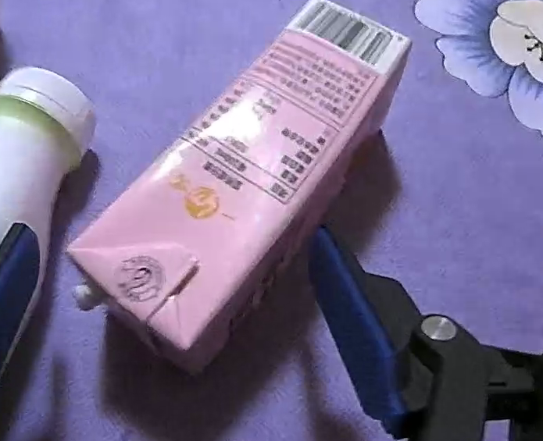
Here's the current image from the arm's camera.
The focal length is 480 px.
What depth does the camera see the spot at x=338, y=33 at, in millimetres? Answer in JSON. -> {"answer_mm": 142}
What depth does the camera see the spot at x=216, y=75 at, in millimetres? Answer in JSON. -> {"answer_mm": 194}
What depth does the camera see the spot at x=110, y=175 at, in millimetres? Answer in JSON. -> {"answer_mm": 169}
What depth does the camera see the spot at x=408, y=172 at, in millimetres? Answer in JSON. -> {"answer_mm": 179}
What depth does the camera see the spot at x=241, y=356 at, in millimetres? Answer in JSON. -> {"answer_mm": 145}
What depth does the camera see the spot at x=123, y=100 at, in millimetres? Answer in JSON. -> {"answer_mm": 185}
